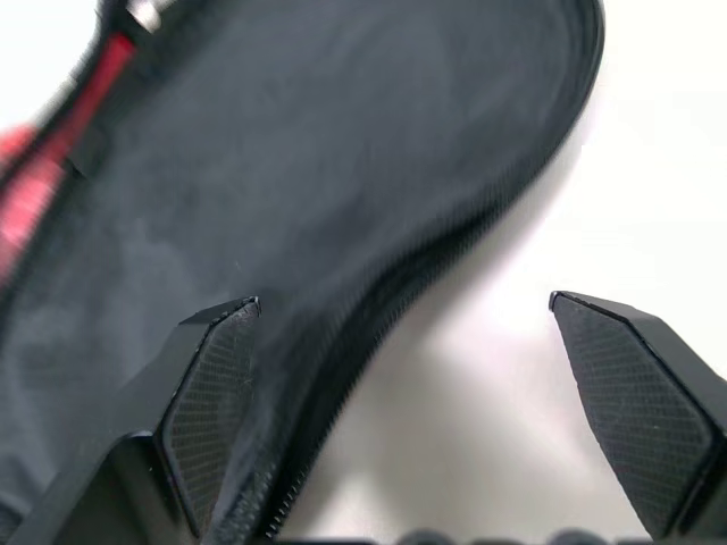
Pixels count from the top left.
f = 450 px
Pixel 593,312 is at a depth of 0.087 m.
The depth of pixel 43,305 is 0.156 m.
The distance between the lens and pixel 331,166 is 0.144 m.
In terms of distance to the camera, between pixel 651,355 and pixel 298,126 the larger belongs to pixel 298,126.
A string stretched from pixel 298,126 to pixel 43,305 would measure 0.109 m.
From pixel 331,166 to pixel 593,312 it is 0.089 m.
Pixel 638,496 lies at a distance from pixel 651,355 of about 0.023 m.
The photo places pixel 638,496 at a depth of 0.071 m.
